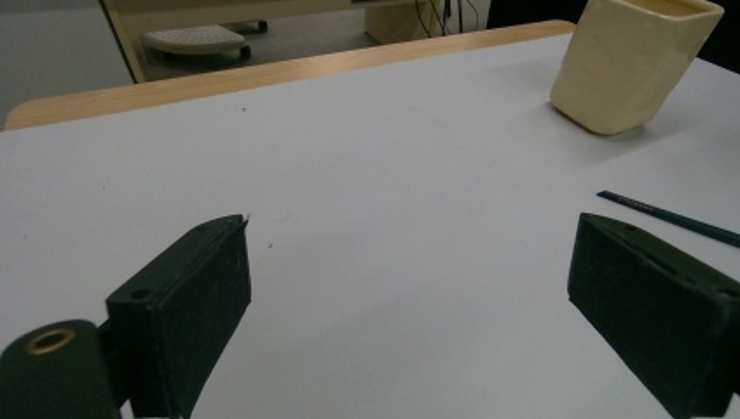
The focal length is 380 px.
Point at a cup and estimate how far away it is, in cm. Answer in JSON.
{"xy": [637, 39], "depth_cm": 29.8}
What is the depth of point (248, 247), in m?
0.242
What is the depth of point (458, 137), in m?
0.345
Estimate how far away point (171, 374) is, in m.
0.065
